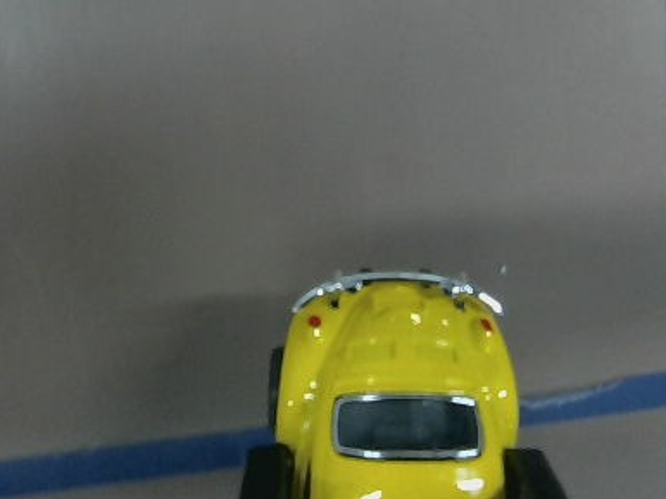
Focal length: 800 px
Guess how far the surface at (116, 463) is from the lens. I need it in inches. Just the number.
7.9
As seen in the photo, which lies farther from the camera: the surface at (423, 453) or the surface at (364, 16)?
surface at (364, 16)
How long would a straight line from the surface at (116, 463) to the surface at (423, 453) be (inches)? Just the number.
3.8
